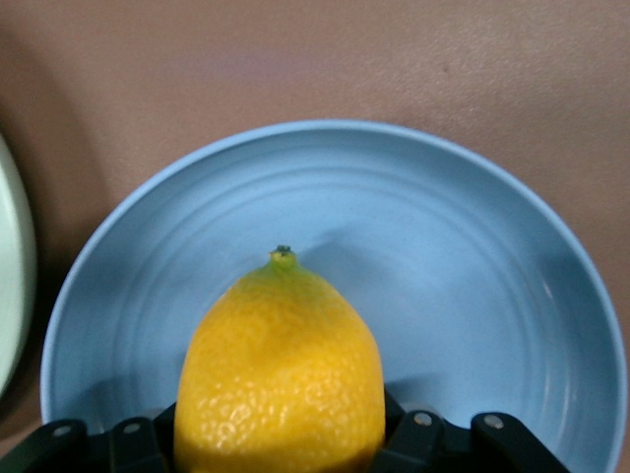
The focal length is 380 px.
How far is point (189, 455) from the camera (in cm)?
8.8
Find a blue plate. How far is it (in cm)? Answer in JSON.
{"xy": [482, 300], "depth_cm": 13.4}
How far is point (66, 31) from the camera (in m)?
0.134
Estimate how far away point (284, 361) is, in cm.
9.2
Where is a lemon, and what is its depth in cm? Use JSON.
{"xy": [281, 394], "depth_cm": 8.9}
